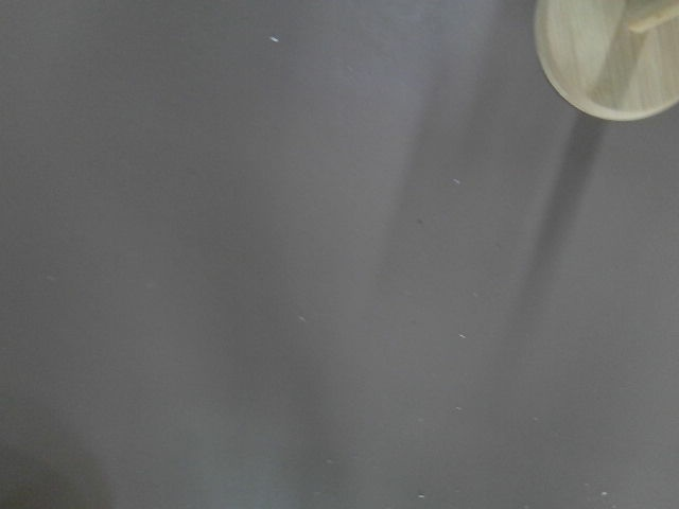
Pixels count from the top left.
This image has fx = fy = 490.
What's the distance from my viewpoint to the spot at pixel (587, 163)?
roughly 365 millimetres

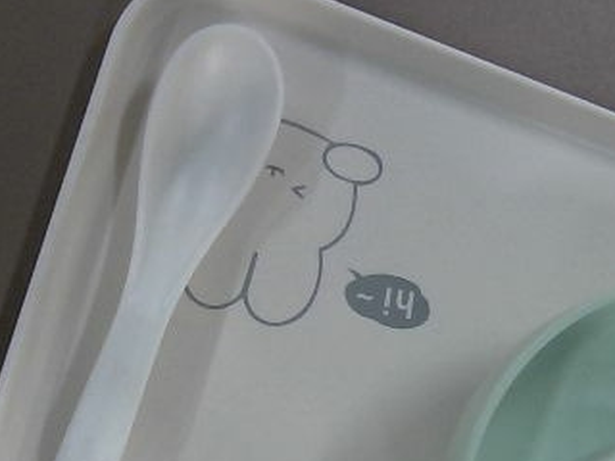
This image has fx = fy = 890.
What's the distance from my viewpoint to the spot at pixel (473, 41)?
roughly 298 millimetres

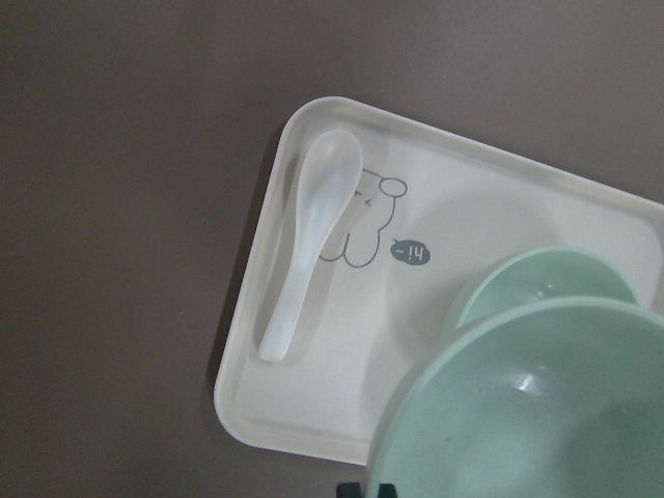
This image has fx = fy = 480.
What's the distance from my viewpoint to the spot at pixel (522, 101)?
roughly 331 millimetres

